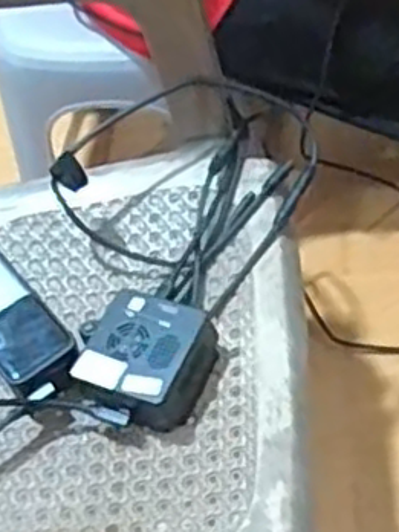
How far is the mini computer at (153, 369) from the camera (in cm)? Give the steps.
Edge pixels: (196, 308), (131, 423)
Physical size ≈ 9.3 cm
Apparent size = √((196 − 131)² + (423 − 308)²) = 132 px
Focal length ≈ 890 px
Depth = focal length × physical size / apparent size = 890 × 9.3 / 132 = 62.7 cm
